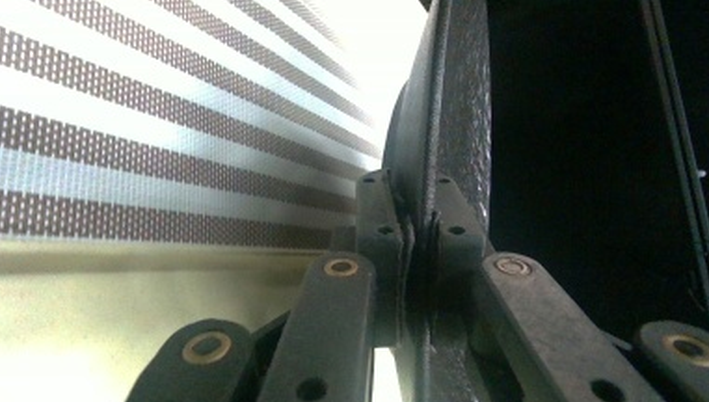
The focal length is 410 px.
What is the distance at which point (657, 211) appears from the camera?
3.324 ft

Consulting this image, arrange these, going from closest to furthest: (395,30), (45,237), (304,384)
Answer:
(304,384) < (45,237) < (395,30)

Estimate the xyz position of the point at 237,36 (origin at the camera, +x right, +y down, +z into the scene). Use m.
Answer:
(-0.055, -0.077, 0.189)

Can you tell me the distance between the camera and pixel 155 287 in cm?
13.6

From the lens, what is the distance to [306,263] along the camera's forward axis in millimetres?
206

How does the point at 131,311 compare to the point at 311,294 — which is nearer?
the point at 311,294

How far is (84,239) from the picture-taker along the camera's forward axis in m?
0.122

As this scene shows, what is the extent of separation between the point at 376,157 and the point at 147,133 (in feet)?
0.589

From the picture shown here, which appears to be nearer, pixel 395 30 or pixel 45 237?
pixel 45 237

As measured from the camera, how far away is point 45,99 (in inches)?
4.63

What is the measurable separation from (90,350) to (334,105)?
0.185 meters

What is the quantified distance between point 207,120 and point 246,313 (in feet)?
0.268

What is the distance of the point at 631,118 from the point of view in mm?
1063

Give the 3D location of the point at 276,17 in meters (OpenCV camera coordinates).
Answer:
(-0.042, -0.099, 0.217)

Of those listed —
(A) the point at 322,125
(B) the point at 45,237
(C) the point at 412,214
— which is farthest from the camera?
(A) the point at 322,125

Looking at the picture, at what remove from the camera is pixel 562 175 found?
1133mm

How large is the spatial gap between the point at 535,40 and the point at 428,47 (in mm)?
1325

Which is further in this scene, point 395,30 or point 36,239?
point 395,30

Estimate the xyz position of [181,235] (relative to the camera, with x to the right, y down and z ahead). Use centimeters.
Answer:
(-6.3, 1.3, 15.0)

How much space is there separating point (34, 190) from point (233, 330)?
3.54 inches

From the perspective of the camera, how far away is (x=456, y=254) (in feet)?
0.258

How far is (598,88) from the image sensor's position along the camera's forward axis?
1.113 metres

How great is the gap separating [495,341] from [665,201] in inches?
47.81
